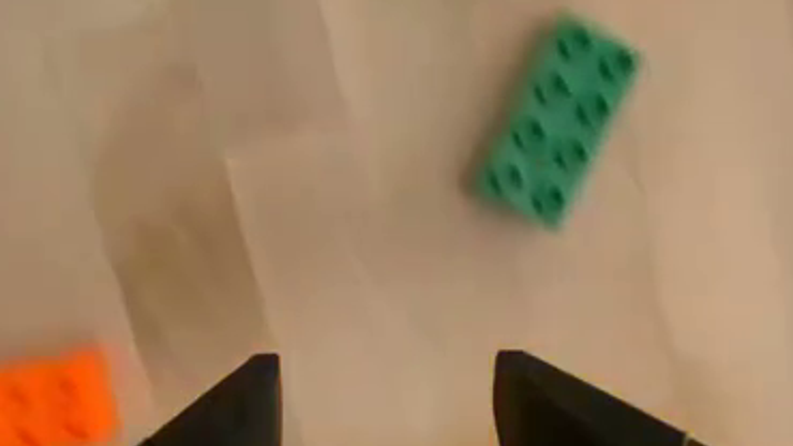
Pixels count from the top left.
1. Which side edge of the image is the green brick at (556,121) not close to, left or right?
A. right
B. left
B
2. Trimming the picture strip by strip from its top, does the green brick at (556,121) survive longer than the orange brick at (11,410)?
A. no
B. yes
A
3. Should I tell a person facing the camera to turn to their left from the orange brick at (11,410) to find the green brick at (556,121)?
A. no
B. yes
B
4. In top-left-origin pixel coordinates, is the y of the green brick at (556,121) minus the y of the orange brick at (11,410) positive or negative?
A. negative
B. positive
A
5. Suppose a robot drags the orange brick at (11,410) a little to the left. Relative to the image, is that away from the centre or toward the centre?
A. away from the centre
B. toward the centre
A
